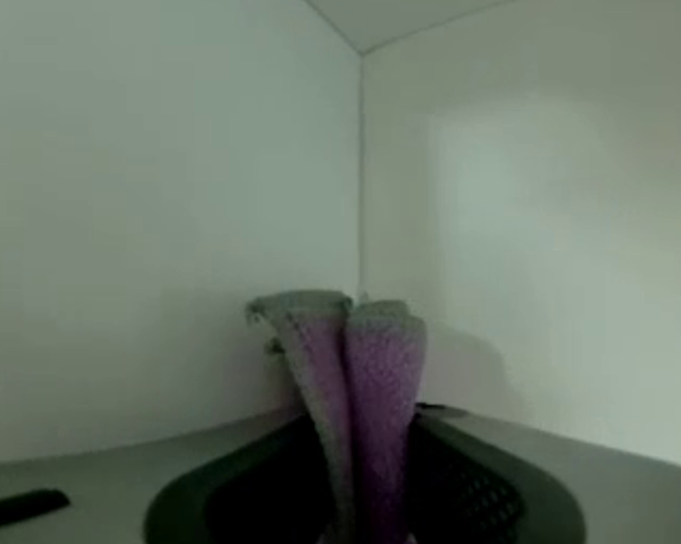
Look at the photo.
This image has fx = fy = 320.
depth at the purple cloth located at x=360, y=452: 9.5 centimetres.
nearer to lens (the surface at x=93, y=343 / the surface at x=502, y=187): The surface at x=93, y=343.
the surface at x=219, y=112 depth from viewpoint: 10.9 centimetres.
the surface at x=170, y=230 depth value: 9.4 centimetres.
